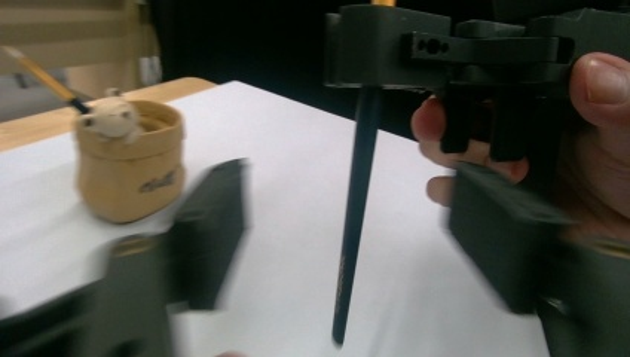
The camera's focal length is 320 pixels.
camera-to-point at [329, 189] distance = 36.6 centimetres
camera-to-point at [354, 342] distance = 21.7 centimetres
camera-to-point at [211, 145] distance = 39.7 centimetres
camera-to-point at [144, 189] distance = 25.5 centimetres
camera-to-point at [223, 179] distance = 9.1 centimetres
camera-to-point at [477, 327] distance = 24.7 centimetres
